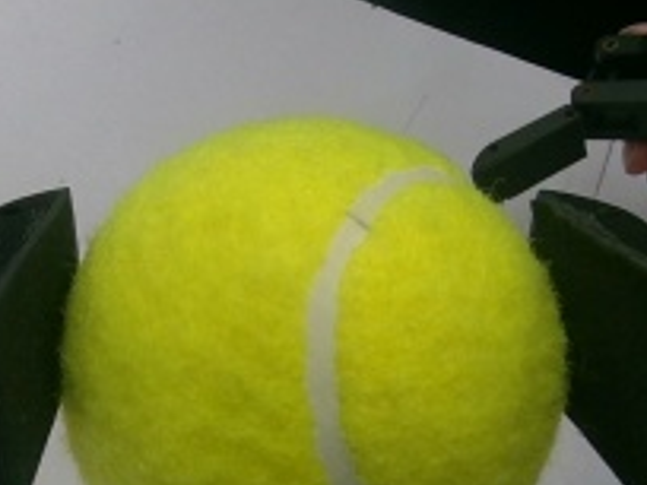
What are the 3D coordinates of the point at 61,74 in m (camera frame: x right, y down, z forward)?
(-0.126, -0.081, 0.326)

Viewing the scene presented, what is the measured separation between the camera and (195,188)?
0.067 metres

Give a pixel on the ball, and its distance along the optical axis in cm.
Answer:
(315, 372), 5.9 cm

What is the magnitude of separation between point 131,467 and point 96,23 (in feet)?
1.106

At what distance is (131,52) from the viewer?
1.138 ft

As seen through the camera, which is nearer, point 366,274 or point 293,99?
point 366,274

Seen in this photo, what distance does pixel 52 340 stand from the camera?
8.9 cm

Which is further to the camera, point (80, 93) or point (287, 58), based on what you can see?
point (287, 58)

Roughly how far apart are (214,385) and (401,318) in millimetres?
18

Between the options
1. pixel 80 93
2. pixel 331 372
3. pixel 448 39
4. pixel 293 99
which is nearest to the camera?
pixel 331 372

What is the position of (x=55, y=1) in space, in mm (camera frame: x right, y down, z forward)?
(-142, -127, 362)

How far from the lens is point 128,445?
0.210 ft

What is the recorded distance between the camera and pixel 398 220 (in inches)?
2.58

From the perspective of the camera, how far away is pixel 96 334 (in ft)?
0.221

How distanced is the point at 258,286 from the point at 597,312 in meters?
0.054

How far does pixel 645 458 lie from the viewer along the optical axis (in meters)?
0.084

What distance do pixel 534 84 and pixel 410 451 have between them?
0.361 m

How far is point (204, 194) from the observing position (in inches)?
2.59
